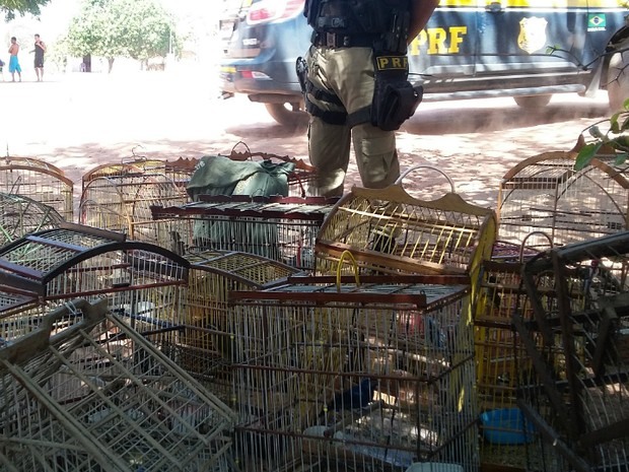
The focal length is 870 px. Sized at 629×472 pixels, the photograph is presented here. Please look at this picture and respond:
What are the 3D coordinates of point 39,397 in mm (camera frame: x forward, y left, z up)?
(2088, 660, -387)

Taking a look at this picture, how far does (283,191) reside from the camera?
16.0ft

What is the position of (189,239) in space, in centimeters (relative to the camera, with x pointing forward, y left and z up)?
(454, 65, -2)

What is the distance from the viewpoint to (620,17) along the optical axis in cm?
1102

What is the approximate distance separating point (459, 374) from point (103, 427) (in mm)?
1216

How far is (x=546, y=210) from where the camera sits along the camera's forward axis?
15.9 ft

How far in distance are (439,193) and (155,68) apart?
35.0 meters

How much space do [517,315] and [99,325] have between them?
1374 mm

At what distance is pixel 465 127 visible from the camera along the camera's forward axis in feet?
39.1

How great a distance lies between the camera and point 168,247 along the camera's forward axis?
183 inches

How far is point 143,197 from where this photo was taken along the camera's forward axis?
5430 millimetres

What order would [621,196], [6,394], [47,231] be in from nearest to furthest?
[6,394], [47,231], [621,196]

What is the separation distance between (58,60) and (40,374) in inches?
1673

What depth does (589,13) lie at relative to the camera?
430 inches

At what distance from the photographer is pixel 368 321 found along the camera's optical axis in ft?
9.61

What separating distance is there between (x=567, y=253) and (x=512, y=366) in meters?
1.04

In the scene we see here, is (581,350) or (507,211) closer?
(581,350)

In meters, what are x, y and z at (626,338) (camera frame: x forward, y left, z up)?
(2.32, -0.83, -0.27)

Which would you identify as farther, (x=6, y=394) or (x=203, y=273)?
(x=203, y=273)

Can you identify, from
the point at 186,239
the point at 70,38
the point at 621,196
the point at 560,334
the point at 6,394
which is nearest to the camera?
the point at 6,394

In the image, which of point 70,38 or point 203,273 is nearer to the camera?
point 203,273

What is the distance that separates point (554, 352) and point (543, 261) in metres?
0.42

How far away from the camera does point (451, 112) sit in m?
13.4
